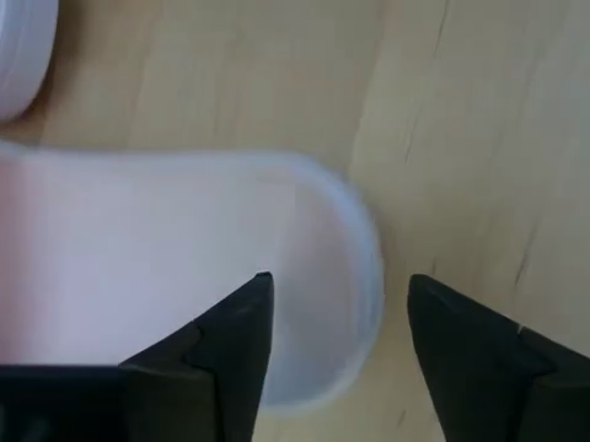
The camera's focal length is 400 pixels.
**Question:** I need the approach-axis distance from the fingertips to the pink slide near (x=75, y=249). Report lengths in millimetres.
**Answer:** To be level with the pink slide near (x=75, y=249), the gripper must still advance 47 millimetres.

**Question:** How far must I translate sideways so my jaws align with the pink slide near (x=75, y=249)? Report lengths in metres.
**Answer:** In the left-right direction, the pink slide near (x=75, y=249) is displaced from the claw by 0.098 metres left.

